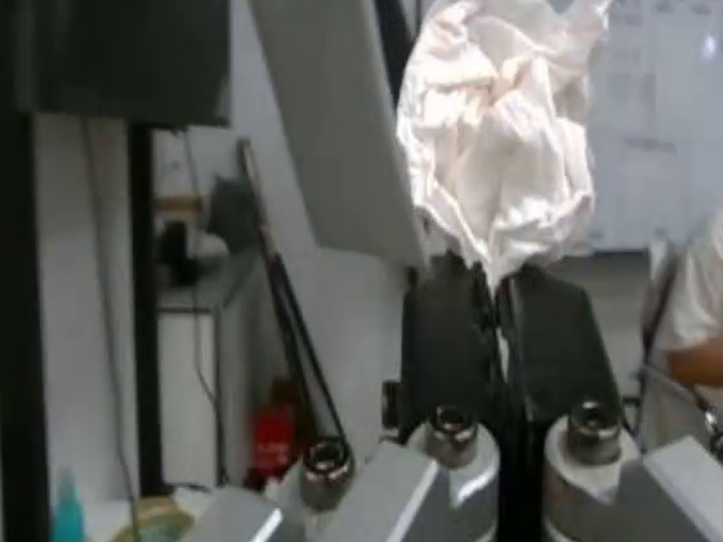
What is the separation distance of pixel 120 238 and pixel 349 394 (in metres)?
1.748

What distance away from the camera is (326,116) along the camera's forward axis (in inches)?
66.37

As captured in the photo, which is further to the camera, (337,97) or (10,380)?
(337,97)

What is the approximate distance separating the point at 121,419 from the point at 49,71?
2.743 feet

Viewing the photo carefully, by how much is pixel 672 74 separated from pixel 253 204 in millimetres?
1910

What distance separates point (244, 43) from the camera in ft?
9.015

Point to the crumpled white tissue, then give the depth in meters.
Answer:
(505, 147), 0.126 meters

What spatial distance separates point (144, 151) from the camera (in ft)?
4.237

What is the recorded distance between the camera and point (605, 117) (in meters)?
2.693

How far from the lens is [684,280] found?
1687 millimetres

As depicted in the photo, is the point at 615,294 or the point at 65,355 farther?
the point at 615,294

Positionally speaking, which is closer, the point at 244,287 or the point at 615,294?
the point at 244,287

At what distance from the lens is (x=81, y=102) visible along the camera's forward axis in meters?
0.755

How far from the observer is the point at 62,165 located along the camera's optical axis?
113.5cm

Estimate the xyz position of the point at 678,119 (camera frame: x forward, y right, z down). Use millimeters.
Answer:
(2726, 1455, -526)

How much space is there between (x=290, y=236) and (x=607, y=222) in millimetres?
1430

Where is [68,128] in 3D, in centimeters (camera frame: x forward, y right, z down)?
(115.3, -50.6, -18.9)

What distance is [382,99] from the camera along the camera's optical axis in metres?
1.487
